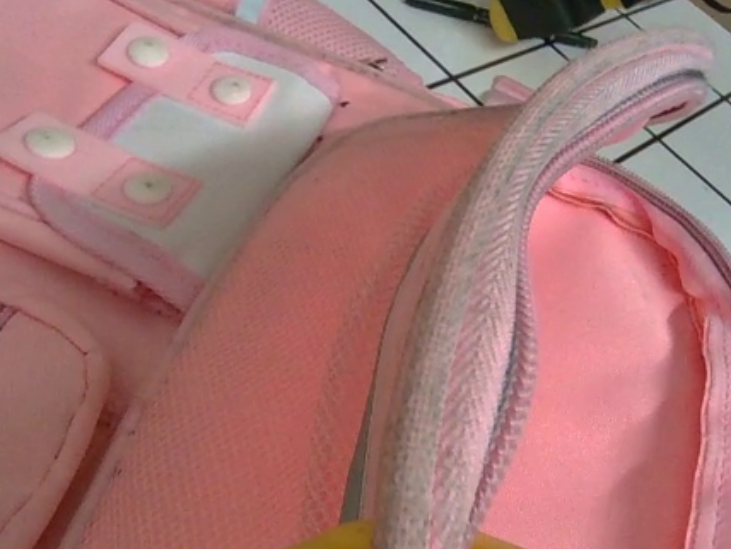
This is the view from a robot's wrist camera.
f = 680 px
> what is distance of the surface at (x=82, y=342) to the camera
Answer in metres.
0.210 metres or so.
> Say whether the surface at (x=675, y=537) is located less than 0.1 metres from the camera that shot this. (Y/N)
N
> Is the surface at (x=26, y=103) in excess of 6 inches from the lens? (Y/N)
Y
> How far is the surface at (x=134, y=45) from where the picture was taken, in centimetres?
Looks like 26.2 centimetres.
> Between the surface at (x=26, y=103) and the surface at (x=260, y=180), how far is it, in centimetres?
~8.5 centimetres
